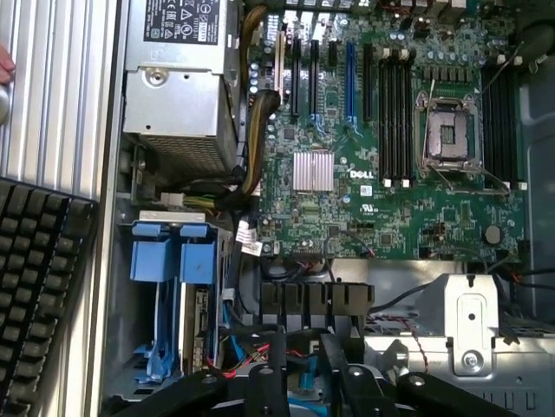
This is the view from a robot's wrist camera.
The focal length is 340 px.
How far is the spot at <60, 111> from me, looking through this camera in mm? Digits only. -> 392
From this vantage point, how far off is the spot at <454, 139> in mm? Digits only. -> 384
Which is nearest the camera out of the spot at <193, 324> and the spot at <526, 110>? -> spot at <193, 324>
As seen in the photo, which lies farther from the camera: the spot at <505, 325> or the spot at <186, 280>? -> spot at <505, 325>
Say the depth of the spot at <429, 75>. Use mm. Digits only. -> 386
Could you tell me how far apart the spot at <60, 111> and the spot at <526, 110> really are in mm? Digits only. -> 539
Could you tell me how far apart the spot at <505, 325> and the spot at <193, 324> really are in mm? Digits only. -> 265
